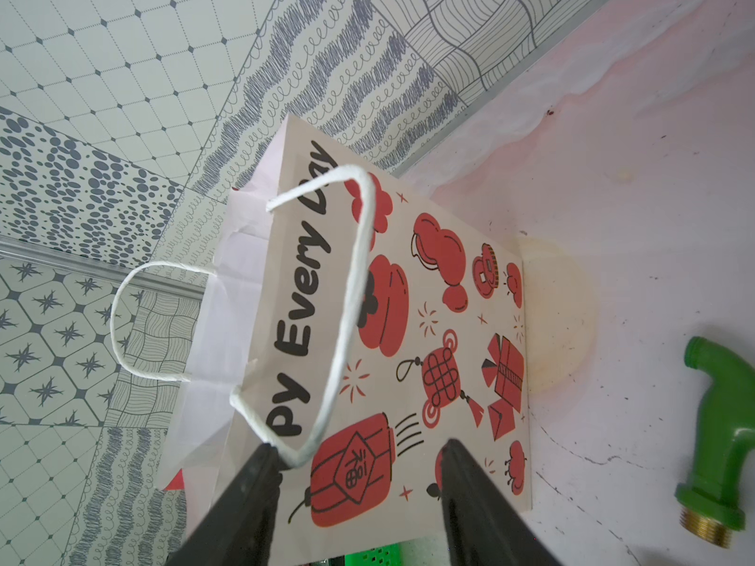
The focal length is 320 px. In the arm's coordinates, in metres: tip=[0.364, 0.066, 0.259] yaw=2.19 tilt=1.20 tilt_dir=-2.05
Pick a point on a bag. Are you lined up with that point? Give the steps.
Bag: at (433, 366)
Going straight down, the gripper lands at: (607, 466)
Gap right in the image ~ -0.042 m
Gap up in the image ~ 0.052 m
Image right, in the arm's axes = (cos(yaw), sin(yaw)) = (cos(2.19), sin(2.19)) = (-0.580, 0.814)
Image up, in the arm's axes = (-sin(yaw), cos(yaw)) = (-0.814, -0.580)
Move = gap right * image right + gap up * image up = -0.042 * (-0.580, 0.814) + 0.052 * (-0.814, -0.580) = (-0.018, -0.064) m
Target = tip + move = (0.364, 0.066) + (-0.018, -0.064) = (0.346, 0.002) m
Length of the move = sqrt((-0.018)**2 + (-0.064)**2) = 0.066 m
Lined up (within 0.02 m)? 0.066 >= 0.02, so no
